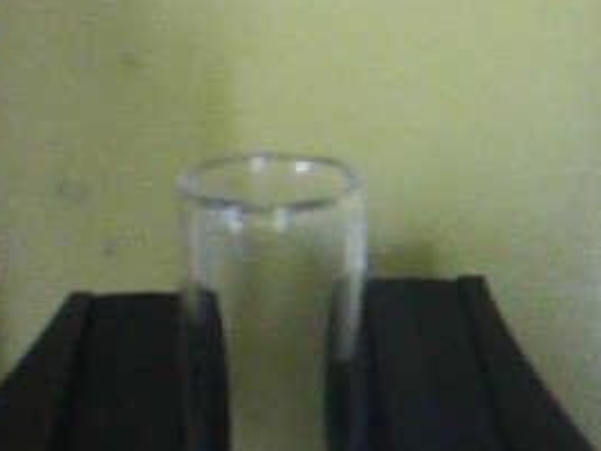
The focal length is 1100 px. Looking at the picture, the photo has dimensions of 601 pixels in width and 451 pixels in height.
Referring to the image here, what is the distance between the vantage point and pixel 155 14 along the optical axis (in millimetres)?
148

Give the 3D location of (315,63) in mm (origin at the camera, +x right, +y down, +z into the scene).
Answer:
(2, -22, 147)

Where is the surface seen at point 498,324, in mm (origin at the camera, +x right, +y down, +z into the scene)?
(18, 9, 104)

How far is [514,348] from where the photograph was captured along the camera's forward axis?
100 millimetres

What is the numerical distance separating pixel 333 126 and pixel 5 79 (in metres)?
0.046

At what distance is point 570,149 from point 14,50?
0.076 m

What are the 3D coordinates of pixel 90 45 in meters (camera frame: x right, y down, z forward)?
(-0.029, -0.024, 0.149)

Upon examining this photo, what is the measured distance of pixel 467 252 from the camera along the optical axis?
14.6 centimetres

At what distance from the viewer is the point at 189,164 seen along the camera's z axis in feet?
0.488

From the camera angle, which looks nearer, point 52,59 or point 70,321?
point 70,321

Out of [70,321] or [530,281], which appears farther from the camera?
[530,281]

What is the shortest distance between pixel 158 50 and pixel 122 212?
2.2 cm

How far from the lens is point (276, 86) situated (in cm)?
14.7

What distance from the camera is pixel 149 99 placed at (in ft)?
0.489

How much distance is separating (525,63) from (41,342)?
0.247ft

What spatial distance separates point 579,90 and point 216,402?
0.068 meters

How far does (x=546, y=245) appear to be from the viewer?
0.477 feet

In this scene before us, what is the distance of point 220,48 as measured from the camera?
148 mm

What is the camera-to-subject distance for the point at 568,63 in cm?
14.4
